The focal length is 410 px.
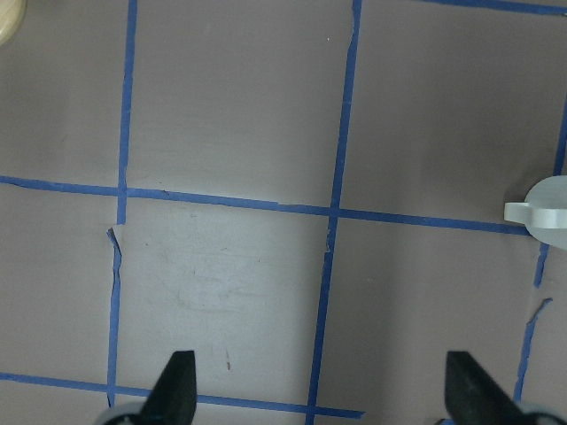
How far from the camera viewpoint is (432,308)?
473 mm

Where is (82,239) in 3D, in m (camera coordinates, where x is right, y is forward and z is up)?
(-0.233, 0.471, -0.029)

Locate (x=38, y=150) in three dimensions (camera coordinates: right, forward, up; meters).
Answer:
(-0.278, 0.461, 0.072)

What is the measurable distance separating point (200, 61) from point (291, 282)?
26.5 cm

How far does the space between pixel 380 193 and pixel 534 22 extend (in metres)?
0.244

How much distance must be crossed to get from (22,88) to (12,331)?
28.2 centimetres

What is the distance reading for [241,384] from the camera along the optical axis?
1.598 feet

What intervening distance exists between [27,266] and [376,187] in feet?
1.351

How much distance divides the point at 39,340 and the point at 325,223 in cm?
36.5

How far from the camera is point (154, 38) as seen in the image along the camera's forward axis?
1.463ft

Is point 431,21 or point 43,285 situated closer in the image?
point 431,21

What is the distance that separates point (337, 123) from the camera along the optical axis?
45.2cm

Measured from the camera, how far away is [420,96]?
0.447 metres

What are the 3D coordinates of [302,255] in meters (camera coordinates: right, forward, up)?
(0.019, 0.469, -0.047)

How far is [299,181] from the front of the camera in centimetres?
46.0

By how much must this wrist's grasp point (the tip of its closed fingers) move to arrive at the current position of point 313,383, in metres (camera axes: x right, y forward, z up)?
(0.020, 0.325, -0.143)

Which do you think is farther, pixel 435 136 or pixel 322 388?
pixel 322 388

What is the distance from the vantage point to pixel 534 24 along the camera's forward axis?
43.7 cm

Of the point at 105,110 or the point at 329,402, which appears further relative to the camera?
the point at 329,402

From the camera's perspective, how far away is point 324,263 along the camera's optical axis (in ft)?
1.540

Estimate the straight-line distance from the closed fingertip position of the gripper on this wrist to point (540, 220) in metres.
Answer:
0.318

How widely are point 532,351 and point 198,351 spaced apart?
1.280 feet

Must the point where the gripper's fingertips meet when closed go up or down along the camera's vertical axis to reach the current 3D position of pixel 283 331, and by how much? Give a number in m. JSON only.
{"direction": "down", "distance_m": 0.079}

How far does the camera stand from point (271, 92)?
450 mm

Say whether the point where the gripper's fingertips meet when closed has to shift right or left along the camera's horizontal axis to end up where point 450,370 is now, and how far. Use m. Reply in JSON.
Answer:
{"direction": "right", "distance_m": 0.044}
